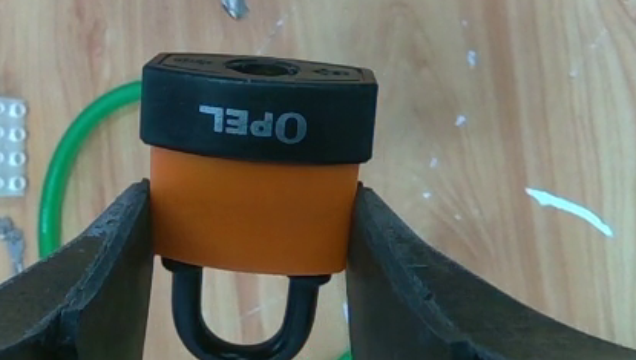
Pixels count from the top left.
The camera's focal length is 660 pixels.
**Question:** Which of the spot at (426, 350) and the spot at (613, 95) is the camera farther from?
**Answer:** the spot at (613, 95)

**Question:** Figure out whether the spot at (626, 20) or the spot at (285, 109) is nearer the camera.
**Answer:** the spot at (285, 109)

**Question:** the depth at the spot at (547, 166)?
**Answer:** 268 millimeters

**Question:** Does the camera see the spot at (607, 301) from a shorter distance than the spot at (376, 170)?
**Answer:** yes

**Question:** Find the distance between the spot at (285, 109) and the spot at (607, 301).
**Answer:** 186 millimeters

